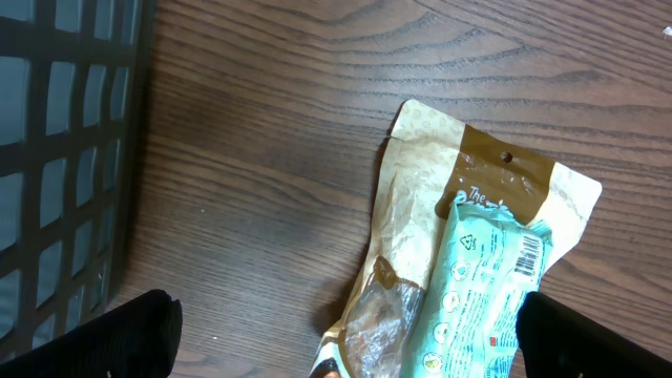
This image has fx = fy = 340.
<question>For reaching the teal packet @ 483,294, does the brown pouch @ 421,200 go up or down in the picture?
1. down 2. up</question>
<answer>1</answer>
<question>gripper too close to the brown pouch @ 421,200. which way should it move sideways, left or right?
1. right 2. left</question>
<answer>2</answer>
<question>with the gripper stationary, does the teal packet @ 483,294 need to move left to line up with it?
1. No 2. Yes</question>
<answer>2</answer>
